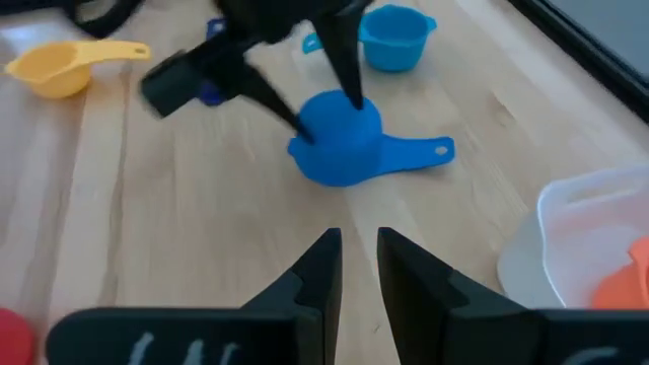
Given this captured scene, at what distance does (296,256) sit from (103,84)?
0.30 m

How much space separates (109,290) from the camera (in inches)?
9.49

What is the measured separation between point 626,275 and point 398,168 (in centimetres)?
16.6

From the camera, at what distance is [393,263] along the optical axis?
0.281ft

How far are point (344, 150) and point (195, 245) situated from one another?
0.14m

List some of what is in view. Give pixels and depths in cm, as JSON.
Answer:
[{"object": "blue cup", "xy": [337, 150], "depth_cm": 24.5}]

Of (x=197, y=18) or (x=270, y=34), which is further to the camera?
(x=197, y=18)

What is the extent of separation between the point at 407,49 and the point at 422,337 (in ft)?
1.05

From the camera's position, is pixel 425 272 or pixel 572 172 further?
pixel 572 172

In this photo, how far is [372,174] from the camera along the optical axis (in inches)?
11.19

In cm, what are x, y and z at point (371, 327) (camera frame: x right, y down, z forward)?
(3.1, 9.7, 22.2)

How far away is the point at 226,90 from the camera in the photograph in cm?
19.3

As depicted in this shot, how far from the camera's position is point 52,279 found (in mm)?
247

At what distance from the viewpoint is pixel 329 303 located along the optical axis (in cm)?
6.7

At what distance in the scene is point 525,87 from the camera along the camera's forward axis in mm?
343

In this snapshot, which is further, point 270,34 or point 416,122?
point 416,122

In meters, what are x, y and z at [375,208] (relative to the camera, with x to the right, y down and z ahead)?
(0.041, 0.019, 0.272)

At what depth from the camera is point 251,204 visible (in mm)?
277
